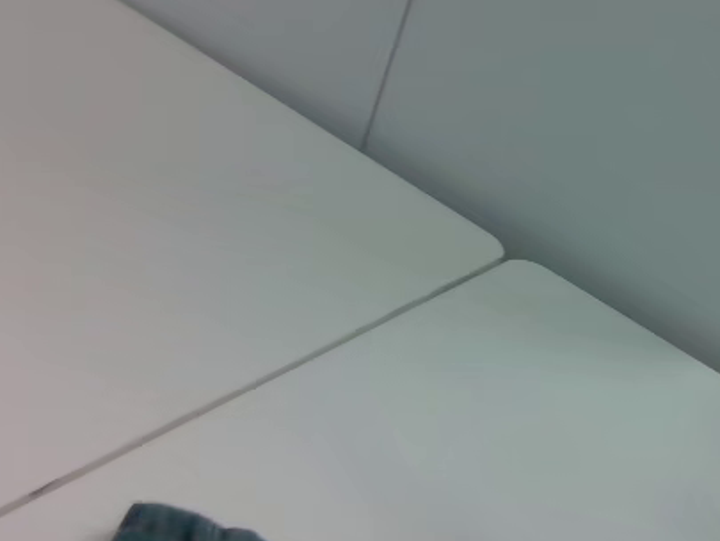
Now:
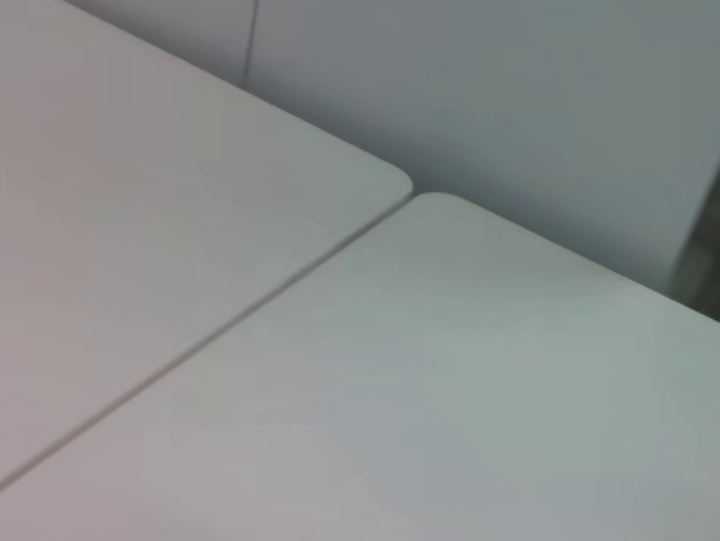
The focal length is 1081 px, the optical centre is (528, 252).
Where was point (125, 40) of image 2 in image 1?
[264, 99]
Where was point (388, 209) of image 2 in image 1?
[482, 266]
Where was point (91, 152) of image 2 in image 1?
[232, 185]
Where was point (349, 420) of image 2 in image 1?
[439, 433]
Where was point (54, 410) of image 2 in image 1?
[192, 384]
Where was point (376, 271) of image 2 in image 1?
[468, 315]
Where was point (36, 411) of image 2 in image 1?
[177, 383]
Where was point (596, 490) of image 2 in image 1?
[655, 526]
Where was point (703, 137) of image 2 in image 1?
out of view
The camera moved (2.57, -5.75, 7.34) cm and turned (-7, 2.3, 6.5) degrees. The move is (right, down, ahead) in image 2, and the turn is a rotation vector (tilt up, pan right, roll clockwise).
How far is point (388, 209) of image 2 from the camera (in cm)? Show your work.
Match in image 1: (482, 266)
Lens distortion: small
Corrected for the turn = (482, 266) rotated by (7, -2.3, -6.5) degrees = (432, 141)
Disparity in y = 141 − 209 = -68 px
Pixels from centre = 141 − 252 = -111 px
Depth = (focal length × move down − pixels from centre × move ahead) / disparity = (1081 × (-5.75) − (-111) × 7.34) / (-68) = (-6215.75 − (-814.74)) / (-68) = -5401.01 / (-68) = 79.4 cm
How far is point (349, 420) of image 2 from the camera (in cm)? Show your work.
Match in image 1: (439, 433)
Lens distortion: small
Corrected for the turn = (439, 433) rotated by (7, -2.3, -6.5) degrees = (410, 311)
Disparity in y = 311 − 420 = -109 px
Pixels from centre = 311 − 252 = 59 px
Depth = (focal length × move down − pixels from centre × move ahead) / disparity = (1081 × (-5.75) − 59 × 7.34) / (-109) = (-6215.75 − 433.06) / (-109) = -6648.81 / (-109) = 61.0 cm
